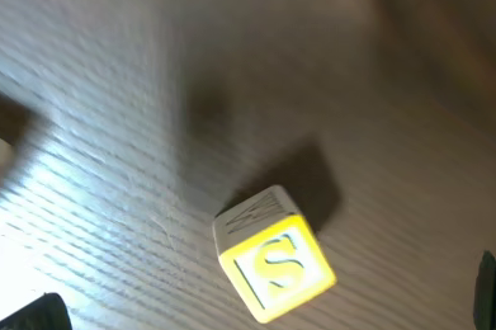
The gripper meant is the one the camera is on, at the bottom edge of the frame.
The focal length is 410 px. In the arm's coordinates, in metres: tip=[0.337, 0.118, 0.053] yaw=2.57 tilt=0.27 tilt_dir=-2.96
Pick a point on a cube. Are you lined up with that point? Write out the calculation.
Cube: pixel (274, 264)
Where the gripper would land: (241, 256)
Gap right in the image ≈ 0.010 m
Gap up in the image ≈ -0.004 m
Image right, in the arm's axes = (cos(yaw), sin(yaw)) = (cos(2.57), sin(2.57)) = (-0.841, 0.541)
Image up, in the arm's axes = (-sin(yaw), cos(yaw)) = (-0.541, -0.841)
Move = gap right · image right + gap up · image up = 0.010 · (-0.841, 0.541) + (-0.004) · (-0.541, -0.841) = (-0.006, 0.009) m
Target = tip + move = (0.337, 0.118) + (-0.006, 0.009) = (0.331, 0.127) m
Distance to move = √((-0.006)² + 0.009²) = 0.011 m
Lined up (within 0.02 m)? 0.011 < 0.02, so yes
